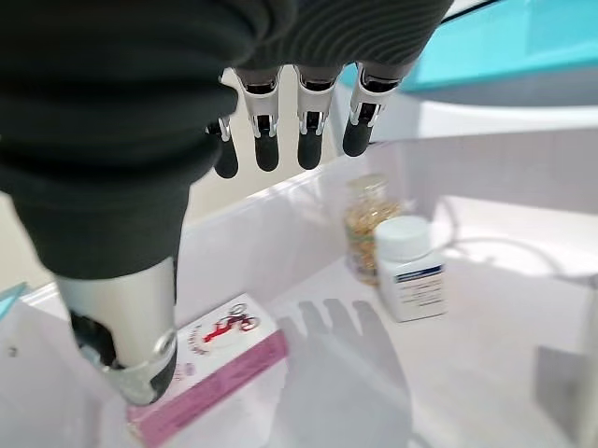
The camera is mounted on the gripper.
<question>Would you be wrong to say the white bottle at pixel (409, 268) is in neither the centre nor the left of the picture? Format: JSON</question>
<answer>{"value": "no"}</answer>
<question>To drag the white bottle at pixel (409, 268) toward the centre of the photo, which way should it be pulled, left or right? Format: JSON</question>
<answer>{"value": "left"}</answer>
